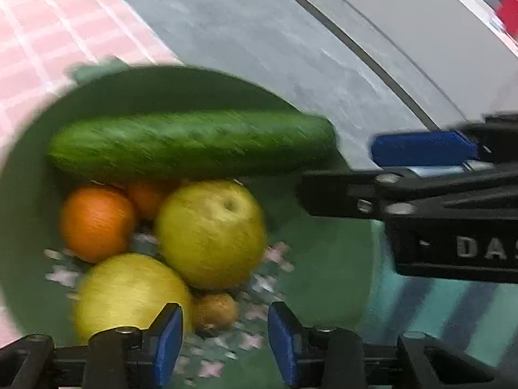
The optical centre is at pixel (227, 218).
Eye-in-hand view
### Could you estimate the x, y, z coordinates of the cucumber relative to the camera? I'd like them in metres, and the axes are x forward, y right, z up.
(0.200, -0.018, 0.036)

